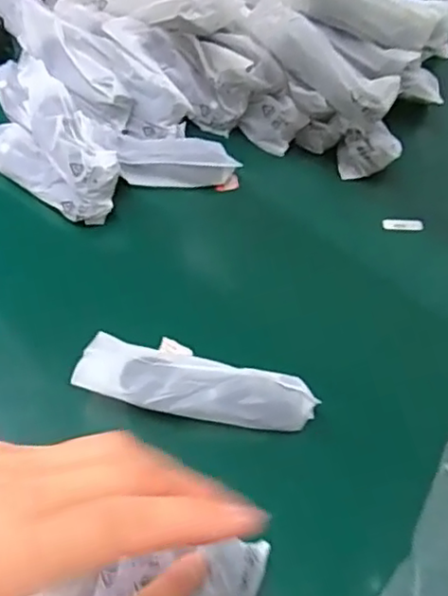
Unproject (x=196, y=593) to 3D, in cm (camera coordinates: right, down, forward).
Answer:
(-1.4, 15.1, 31.3)

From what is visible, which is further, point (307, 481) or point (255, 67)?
point (255, 67)

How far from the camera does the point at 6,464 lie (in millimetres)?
207

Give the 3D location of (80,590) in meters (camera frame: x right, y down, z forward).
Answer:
(-0.073, 0.150, 0.308)

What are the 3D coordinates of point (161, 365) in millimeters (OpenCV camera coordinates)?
(-42, 45, 416)

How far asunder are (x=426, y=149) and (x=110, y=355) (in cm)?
35.4

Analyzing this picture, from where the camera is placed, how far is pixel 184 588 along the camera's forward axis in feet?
1.01

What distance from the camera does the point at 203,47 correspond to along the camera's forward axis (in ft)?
1.98

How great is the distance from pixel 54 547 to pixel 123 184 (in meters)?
0.41

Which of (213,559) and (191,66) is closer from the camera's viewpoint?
(213,559)

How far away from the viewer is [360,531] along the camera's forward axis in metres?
0.45

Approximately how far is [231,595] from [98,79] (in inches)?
17.10

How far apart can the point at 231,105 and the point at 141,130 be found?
0.276ft

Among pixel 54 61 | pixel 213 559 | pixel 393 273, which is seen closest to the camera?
pixel 213 559

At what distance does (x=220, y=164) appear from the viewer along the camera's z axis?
54.7 centimetres

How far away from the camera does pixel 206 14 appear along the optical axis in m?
0.59

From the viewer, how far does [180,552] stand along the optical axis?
32.2 centimetres

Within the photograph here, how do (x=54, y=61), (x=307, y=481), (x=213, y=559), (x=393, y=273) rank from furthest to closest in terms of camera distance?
(x=54, y=61), (x=393, y=273), (x=307, y=481), (x=213, y=559)

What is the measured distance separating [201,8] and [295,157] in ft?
0.51

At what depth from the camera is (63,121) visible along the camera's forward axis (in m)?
0.54

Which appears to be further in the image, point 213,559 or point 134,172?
point 134,172

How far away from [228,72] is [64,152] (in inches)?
6.26

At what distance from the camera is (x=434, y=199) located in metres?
0.55
